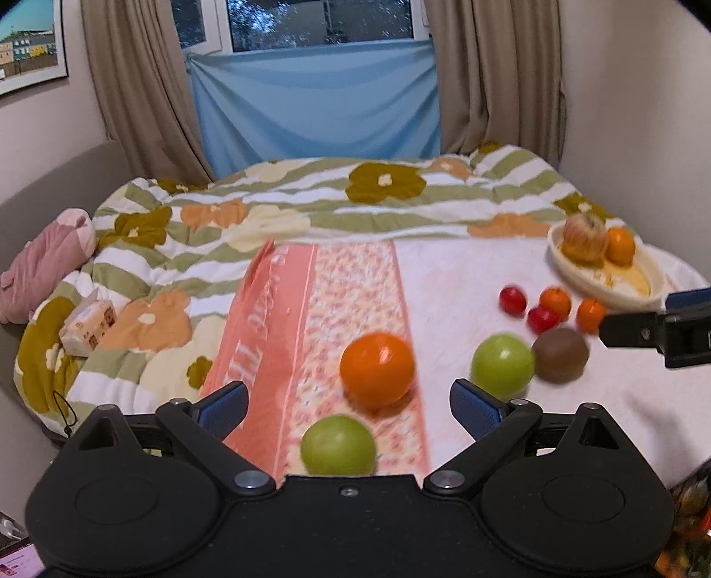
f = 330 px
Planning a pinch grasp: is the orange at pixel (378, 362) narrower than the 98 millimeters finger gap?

Yes.

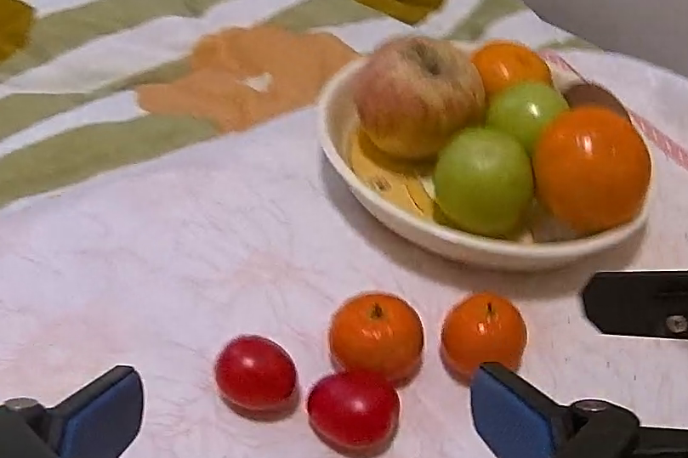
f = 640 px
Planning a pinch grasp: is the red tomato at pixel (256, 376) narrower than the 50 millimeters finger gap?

Yes.

